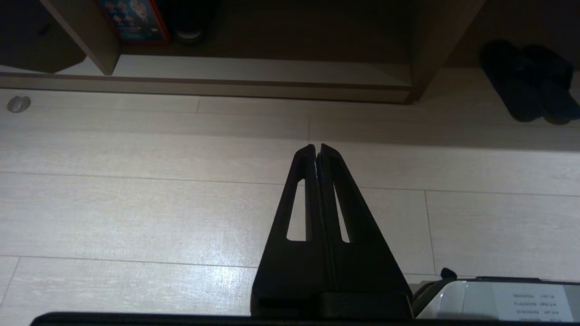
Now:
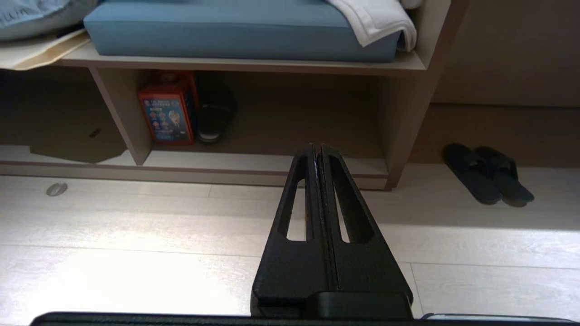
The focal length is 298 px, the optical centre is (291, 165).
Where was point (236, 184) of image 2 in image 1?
[228, 95]
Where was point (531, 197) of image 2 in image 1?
[578, 114]
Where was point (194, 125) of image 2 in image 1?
[167, 19]
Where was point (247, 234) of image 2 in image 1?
[243, 158]
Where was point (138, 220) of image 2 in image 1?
[120, 141]
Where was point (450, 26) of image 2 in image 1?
out of view
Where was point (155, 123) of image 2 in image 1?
[115, 17]
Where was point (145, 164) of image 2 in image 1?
[115, 73]
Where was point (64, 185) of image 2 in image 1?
[26, 99]
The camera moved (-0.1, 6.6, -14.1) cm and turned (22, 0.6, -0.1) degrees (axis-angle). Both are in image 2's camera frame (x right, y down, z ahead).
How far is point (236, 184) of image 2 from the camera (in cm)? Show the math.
In image 1: (228, 95)
Lens distortion: small
With the camera's turn undone = (228, 95) rotated by (-22, -0.6, 0.1) degrees = (226, 211)
Shift in y = 211 - 184 = 27 px
Pixels from centre = 211 - 165 = 46 px
Depth = (focal length * move down - pixels from centre * move ahead) / shift = (298 * 6.6 - 46 * (-14.1)) / 27 = (1966.8 - (-648.6)) / 27 = 2615.4 / 27 = 96.9 cm
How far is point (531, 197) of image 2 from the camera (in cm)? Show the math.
In image 1: (578, 114)
Lens distortion: small
With the camera's turn undone = (578, 114) rotated by (-22, -0.6, 0.1) degrees = (575, 230)
Shift in x = 575 - 531 = 44 px
Pixels from centre = 575 - 291 = 284 px
Depth = (focal length * move right - pixels from centre * move ahead) / shift = (298 * (-0.1) - 284 * (-14.1)) / 44 = (-29.8 - (-4004.4)) / 44 = 3974.6 / 44 = 90.3 cm
